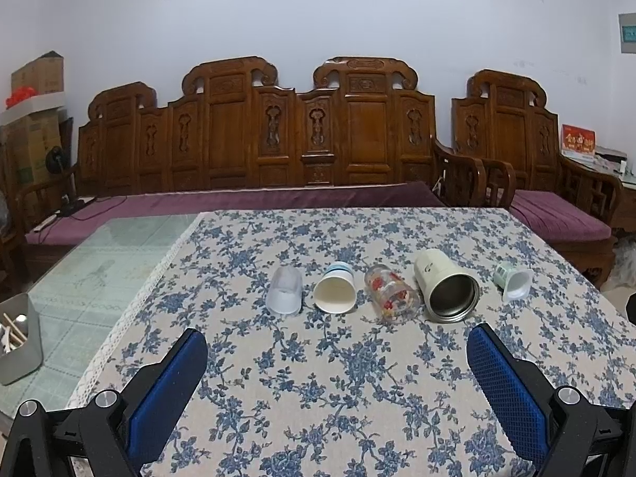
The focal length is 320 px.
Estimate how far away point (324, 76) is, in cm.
147.8
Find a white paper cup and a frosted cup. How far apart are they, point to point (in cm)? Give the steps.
White paper cup: pixel (334, 294), depth ≈ 52.6 cm
Frosted cup: pixel (285, 287), depth ≈ 51.7 cm
Offset across the image ≈ 8.1 cm
Depth offset = 52.6 - 51.7 = 0.9 cm
Total distance = sqrt(offset across the image^2 + depth offset^2) = sqrt(8.1^2 + 0.9^2) = 8.1 cm
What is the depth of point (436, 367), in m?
0.419
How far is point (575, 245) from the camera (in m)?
1.098
